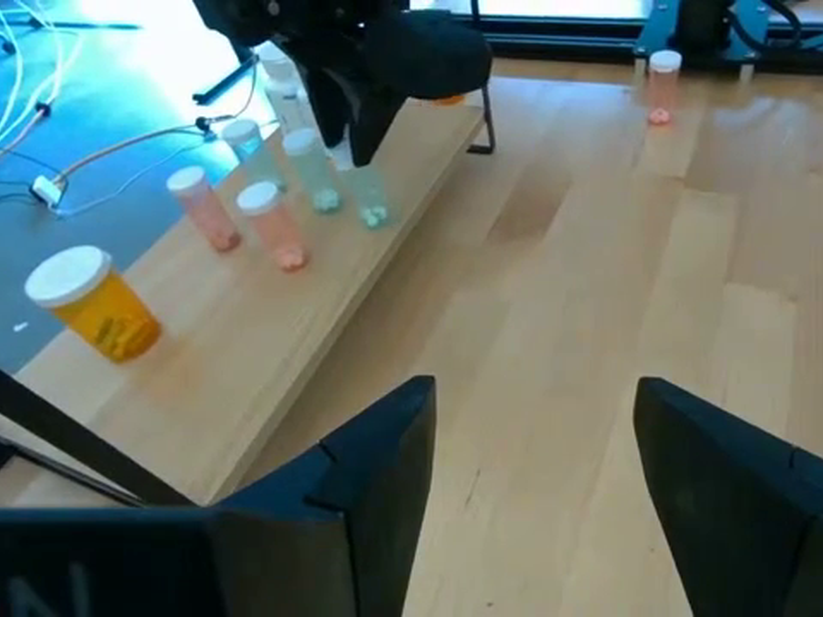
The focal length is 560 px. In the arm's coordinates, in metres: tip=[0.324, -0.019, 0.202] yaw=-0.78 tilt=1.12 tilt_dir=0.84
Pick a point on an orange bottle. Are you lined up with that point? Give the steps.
Orange bottle: pixel (95, 305)
Where the gripper would land if it went straight down: below the image
Error right in the image ≈ -0.261 m
Error up in the image ≈ 0.173 m
Image right, in the arm's axes = (cos(yaw), sin(yaw)) = (cos(-0.78), sin(-0.78)) = (0.711, -0.703)
Image up, in the arm's axes = (-sin(yaw), cos(yaw)) = (0.703, 0.711)
Move = error right × image right + error up × image up = -0.261 × (0.711, -0.703) + 0.173 × (0.703, 0.711) = (-0.064, 0.306) m
New position = tip + move = (0.324, -0.019) + (-0.064, 0.306) = (0.260, 0.287) m
Distance to move = √((-0.064)² + 0.306²) = 0.313 m
Lined up (within 0.02 m)? 0.313 ≥ 0.02, so no
